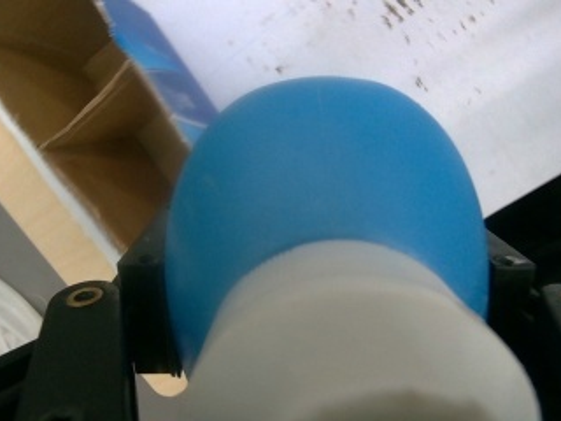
Q1. Work out how far the open box seen at [63, 113] is from the white sheet seen at [511, 86]. (in cm) Answer in a sentence.
A1. Between the open box seen at [63, 113] and the white sheet seen at [511, 86], the distance is 43.1 cm.

Q2. Checking: how far is the white sheet seen at [511, 86] from my camera right now, in cm? Answer in a sentence.
A2. The white sheet seen at [511, 86] appears at a camera distance of 39.1 cm.

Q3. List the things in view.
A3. There is a blue and whitish bottle-like object, black gripper parts, an open cardboard box with a divider, and a white surface with brown marks.

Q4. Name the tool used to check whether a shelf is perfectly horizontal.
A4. A spirit level

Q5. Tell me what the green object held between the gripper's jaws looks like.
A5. The held object isn't green; it is a rounded blue and whitish item that looks like a bottle.

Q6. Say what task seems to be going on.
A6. Gripping a bottle-like object

